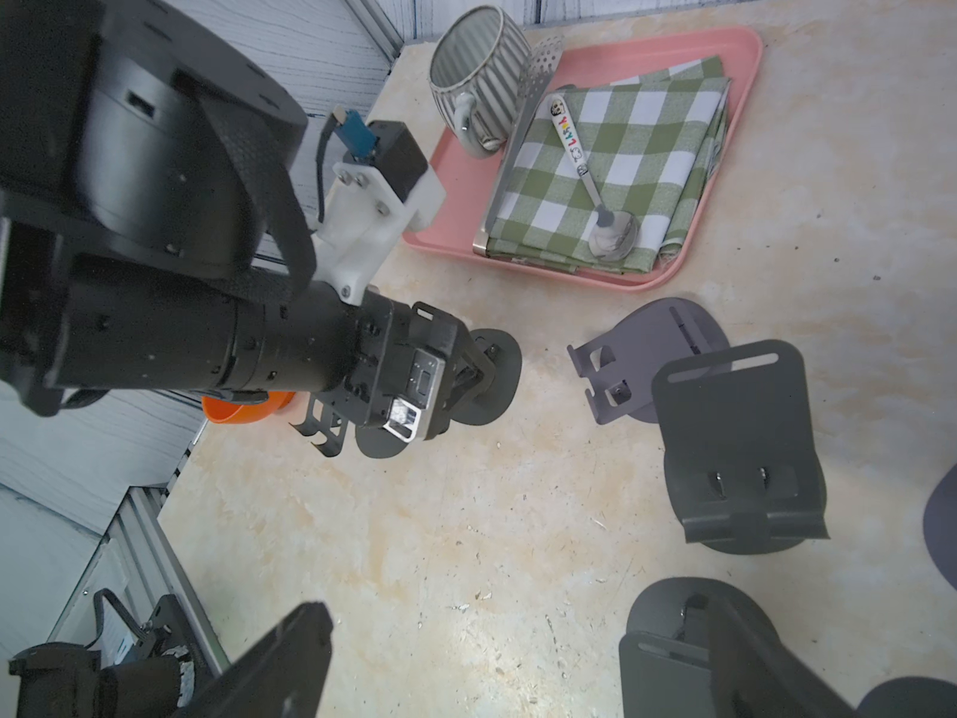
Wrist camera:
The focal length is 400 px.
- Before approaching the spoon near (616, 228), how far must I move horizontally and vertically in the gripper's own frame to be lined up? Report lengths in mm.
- Right 71 millimetres, up 48 millimetres.
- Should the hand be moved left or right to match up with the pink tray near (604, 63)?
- Right.
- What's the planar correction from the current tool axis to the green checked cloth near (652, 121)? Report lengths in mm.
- Right 104 millimetres, up 118 millimetres.
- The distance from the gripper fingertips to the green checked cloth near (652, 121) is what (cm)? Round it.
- 35 centimetres.
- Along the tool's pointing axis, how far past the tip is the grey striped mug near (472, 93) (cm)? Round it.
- 36 centimetres.
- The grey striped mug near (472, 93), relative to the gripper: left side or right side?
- Left.
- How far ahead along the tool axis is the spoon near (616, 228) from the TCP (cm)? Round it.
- 26 centimetres.
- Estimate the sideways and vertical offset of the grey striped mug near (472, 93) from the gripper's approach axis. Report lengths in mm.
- Left 44 millimetres, up 141 millimetres.
